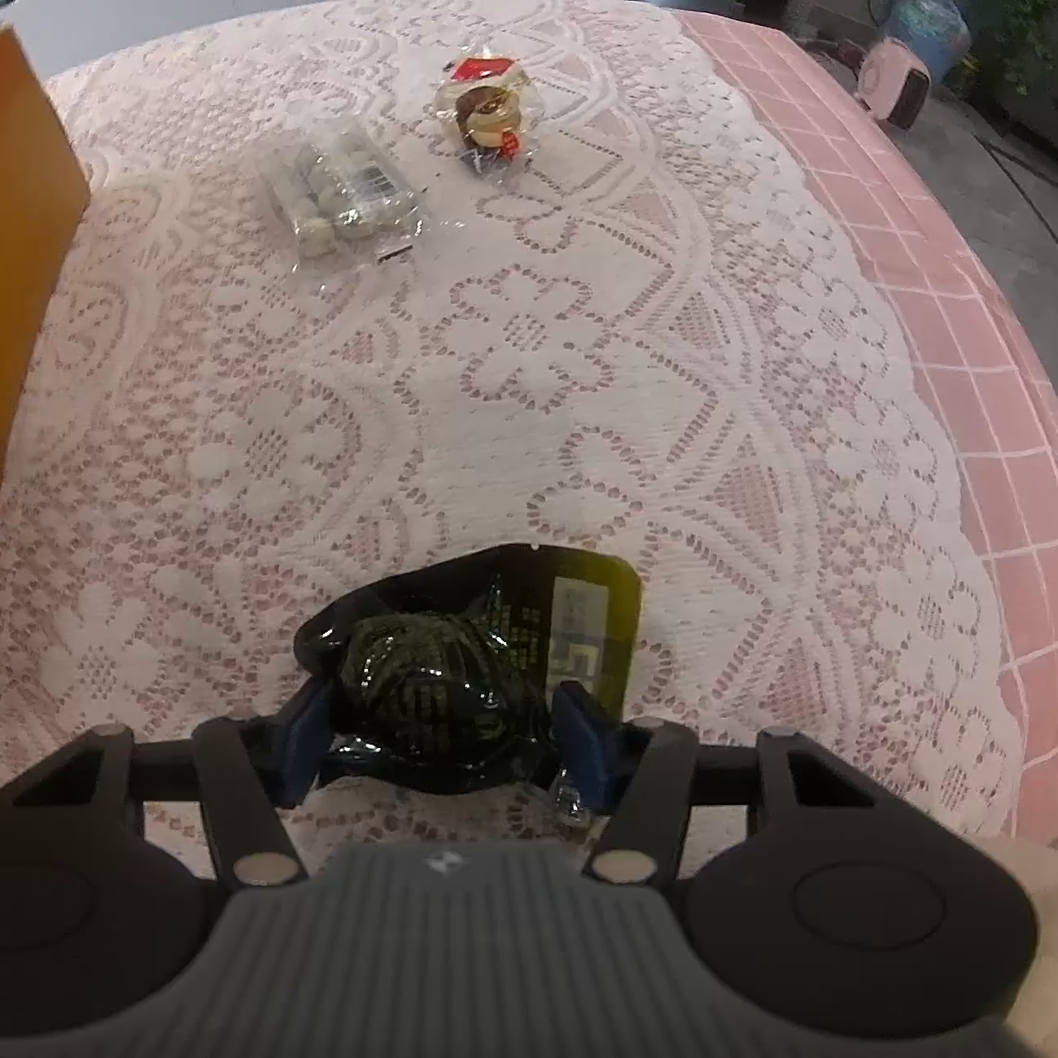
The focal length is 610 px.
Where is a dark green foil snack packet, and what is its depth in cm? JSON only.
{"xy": [444, 662], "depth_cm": 12.6}
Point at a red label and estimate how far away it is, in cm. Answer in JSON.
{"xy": [471, 67], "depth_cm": 19.4}
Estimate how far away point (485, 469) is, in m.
0.183
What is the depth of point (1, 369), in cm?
18.2
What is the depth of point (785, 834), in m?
0.058
